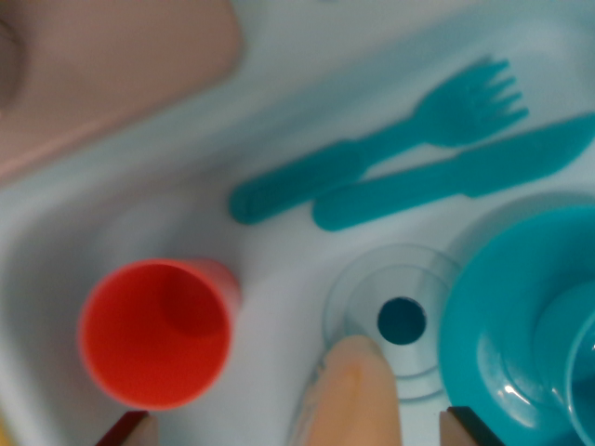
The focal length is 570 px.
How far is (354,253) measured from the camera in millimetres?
207

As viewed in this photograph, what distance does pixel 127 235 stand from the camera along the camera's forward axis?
20.2 cm

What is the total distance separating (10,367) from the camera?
0.483ft

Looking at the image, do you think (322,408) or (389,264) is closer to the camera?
(322,408)

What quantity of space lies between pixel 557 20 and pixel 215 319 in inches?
6.14

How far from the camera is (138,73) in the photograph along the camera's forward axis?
0.129 m

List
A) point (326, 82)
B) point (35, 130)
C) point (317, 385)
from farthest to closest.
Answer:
1. point (317, 385)
2. point (326, 82)
3. point (35, 130)

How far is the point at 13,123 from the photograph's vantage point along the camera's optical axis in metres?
0.129

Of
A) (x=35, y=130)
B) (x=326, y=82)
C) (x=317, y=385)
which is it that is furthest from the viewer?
(x=317, y=385)

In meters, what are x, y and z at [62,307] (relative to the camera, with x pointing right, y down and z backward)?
(-0.073, 0.023, -0.173)

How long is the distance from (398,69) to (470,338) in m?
0.095

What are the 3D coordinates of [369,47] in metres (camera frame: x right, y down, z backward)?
(0.017, -0.046, -0.144)

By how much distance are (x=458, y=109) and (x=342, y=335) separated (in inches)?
3.59

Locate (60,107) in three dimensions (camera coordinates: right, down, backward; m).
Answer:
(-0.054, -0.028, -0.129)

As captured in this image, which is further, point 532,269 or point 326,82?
point 532,269

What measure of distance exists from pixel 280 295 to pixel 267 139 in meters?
0.056

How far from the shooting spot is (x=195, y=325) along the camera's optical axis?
205mm

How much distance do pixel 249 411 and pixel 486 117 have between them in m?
0.135

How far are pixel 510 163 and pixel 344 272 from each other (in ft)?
0.232

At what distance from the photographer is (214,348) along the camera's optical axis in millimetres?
190

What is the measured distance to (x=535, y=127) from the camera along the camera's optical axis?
202 mm

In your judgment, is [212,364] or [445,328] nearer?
[212,364]

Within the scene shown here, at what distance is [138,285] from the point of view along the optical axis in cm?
18.0
